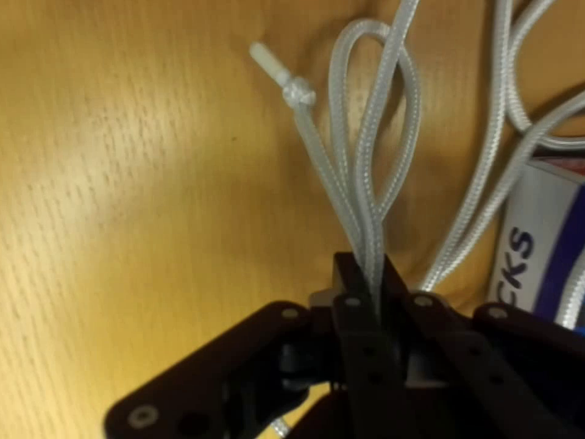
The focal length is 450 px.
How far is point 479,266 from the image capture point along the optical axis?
0.228 meters

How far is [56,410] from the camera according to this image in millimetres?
218

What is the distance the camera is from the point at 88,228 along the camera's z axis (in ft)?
0.627

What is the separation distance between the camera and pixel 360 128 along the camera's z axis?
6.93 inches

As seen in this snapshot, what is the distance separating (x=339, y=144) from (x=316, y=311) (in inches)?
2.91

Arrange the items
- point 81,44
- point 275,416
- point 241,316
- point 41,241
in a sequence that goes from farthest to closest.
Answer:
point 241,316, point 41,241, point 81,44, point 275,416

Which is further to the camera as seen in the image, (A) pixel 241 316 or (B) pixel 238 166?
(A) pixel 241 316

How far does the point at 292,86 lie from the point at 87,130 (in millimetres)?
84

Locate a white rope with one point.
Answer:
[365,139]

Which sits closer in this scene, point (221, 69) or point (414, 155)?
point (221, 69)

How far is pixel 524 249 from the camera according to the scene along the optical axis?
0.200 m

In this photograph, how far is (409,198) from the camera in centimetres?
21.0

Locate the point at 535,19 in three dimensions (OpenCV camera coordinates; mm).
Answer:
(101, -83, 190)

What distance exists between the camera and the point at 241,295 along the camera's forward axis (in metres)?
0.213

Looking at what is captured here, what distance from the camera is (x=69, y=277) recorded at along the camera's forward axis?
19.7 cm

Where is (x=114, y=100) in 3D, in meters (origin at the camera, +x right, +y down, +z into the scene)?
(-0.071, -0.047, 0.176)

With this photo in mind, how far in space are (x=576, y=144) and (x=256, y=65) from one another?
150mm

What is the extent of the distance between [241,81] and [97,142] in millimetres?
64
